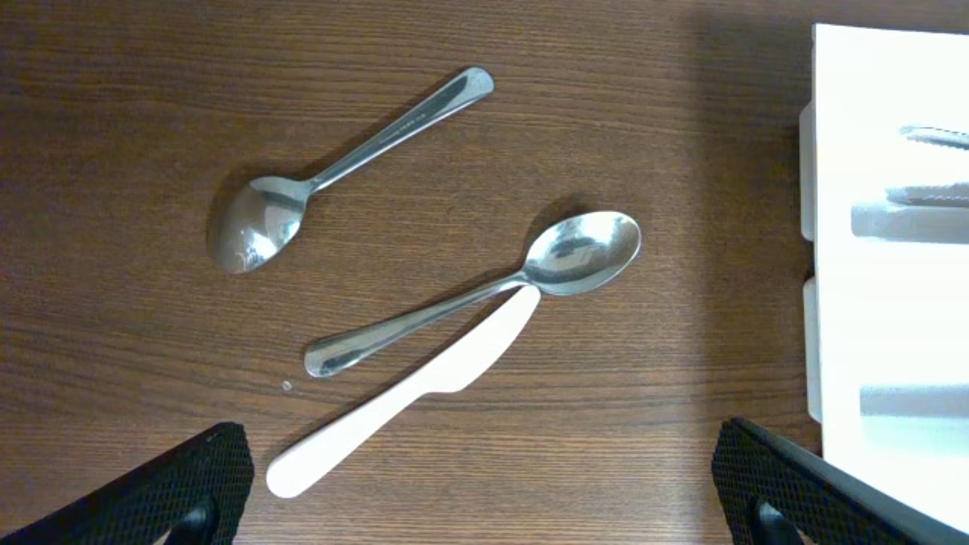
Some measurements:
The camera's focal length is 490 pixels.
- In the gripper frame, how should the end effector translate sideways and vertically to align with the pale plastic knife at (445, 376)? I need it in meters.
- 0.022 meters left, 0.097 meters down
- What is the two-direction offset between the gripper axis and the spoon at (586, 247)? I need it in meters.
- 0.057 meters right, 0.037 meters down
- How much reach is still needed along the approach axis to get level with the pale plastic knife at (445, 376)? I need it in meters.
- 0.147 meters
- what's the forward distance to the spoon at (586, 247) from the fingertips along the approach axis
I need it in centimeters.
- 18.6 centimeters
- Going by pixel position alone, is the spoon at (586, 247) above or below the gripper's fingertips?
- above
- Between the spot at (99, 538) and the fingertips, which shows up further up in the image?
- the fingertips
